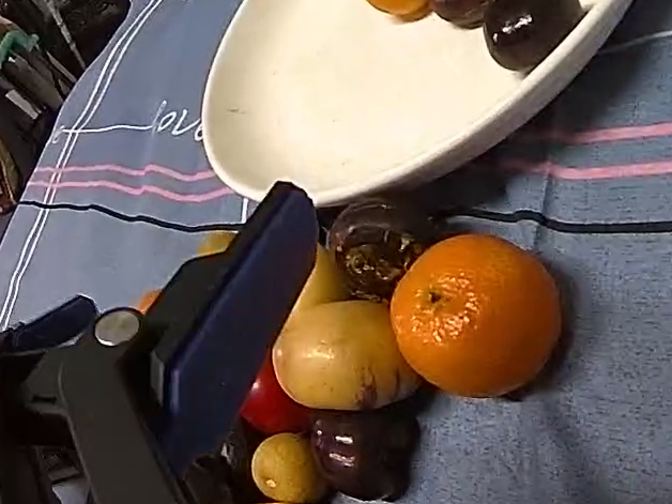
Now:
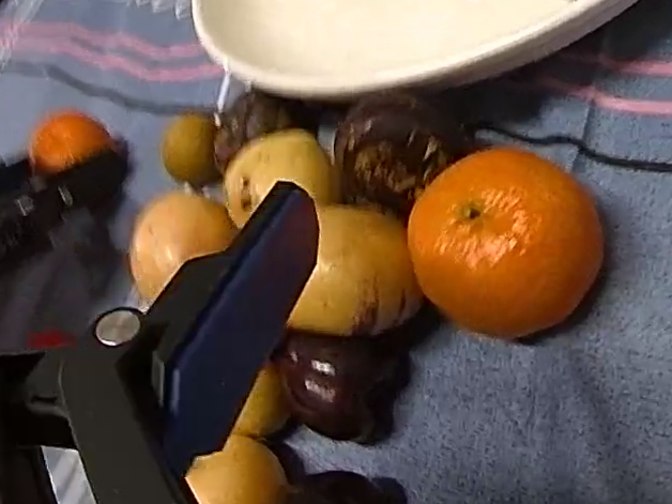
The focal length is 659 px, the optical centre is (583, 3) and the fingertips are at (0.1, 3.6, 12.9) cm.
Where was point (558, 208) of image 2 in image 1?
[507, 283]
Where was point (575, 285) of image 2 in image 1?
[533, 344]
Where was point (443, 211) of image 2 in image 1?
[412, 297]
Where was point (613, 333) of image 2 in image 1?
[582, 383]
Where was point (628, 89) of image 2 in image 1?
[580, 159]
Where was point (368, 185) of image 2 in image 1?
[362, 279]
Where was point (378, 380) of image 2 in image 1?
[391, 445]
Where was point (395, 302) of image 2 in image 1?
[391, 380]
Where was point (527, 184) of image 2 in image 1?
[480, 262]
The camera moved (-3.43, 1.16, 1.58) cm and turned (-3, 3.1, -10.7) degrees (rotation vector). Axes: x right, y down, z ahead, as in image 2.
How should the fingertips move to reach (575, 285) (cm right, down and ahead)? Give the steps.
Same point in image 1: (533, 344)
Lens distortion: too large to triangulate
Depth by eye ≈ 13.5 cm
Right of the camera ≈ -0.2 cm
Down from the camera ≈ 6.2 cm
From the fingertips = (right, down, depth) - fingertips = (-0.2, 6.2, 13.5) - (0.1, 3.6, 12.9) = (-0.3, 2.6, 0.6) cm
Between the fingers? no
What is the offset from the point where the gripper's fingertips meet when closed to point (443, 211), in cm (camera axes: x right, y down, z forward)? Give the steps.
Same point in image 1: (412, 297)
Lens distortion: too large to triangulate
Depth by eye ≈ 14.0 cm
Right of the camera ≈ -3.1 cm
Down from the camera ≈ 4.7 cm
From the fingertips = (right, down, depth) - fingertips = (-3.1, 4.7, 14.0) - (0.1, 3.6, 12.9) = (-3.2, 1.1, 1.1) cm
Between the fingers? maybe
